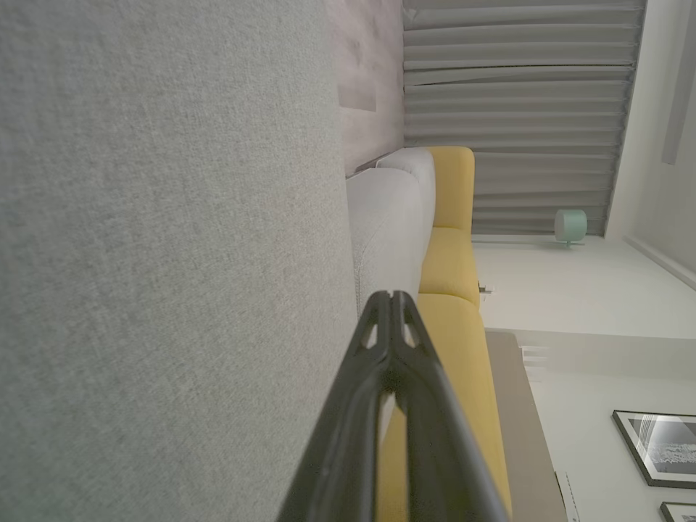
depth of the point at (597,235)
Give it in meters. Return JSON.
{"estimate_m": 3.359}
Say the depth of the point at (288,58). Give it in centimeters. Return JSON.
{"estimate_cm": 25.2}
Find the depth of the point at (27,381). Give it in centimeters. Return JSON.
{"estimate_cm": 10.3}
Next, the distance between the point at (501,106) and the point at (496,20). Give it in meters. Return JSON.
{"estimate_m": 0.708}
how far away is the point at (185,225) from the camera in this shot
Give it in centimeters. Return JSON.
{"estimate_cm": 15.7}
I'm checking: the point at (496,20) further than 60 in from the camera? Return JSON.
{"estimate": true}
